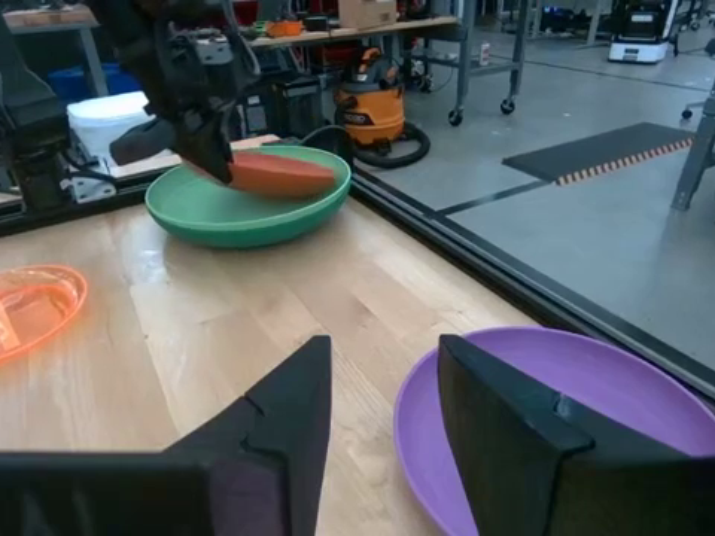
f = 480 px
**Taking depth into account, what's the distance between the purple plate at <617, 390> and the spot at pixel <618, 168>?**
About 2.99 m

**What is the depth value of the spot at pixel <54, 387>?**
About 0.36 m

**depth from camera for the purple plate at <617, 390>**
About 0.33 m

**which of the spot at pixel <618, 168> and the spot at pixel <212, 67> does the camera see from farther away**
The spot at pixel <618, 168>

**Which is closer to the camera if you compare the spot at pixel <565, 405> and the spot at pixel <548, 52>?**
The spot at pixel <565, 405>

